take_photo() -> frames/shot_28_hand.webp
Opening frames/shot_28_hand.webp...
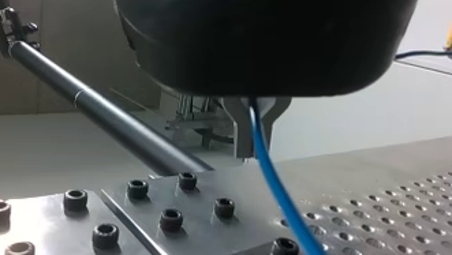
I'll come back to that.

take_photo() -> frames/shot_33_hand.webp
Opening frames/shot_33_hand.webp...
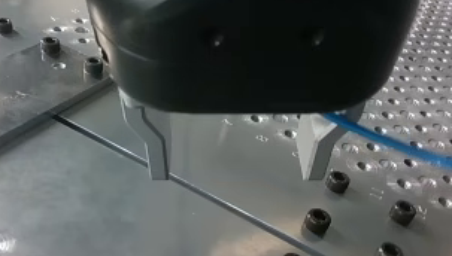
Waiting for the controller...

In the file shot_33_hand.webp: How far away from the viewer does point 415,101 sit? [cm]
30.1 cm
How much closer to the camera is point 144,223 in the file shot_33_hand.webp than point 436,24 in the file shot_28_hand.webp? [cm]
100.5 cm
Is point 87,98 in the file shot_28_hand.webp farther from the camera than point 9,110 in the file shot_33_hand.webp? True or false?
true
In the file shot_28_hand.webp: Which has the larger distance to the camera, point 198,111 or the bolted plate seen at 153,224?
point 198,111
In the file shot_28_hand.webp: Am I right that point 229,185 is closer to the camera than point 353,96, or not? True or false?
true
